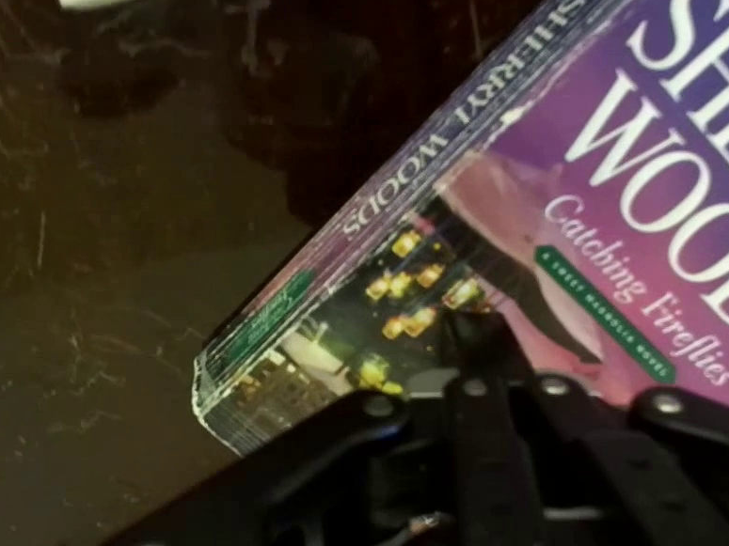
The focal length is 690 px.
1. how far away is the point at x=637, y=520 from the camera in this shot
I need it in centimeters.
8.7 centimeters
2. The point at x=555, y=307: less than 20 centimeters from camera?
yes
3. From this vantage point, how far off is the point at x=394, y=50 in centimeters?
16.8 centimeters
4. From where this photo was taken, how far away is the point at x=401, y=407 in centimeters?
12.1 centimeters
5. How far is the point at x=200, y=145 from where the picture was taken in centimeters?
17.6 centimeters
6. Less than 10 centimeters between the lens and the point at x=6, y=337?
no
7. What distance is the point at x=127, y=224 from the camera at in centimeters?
18.5 centimeters
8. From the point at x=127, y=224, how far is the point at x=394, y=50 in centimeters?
8.4 centimeters
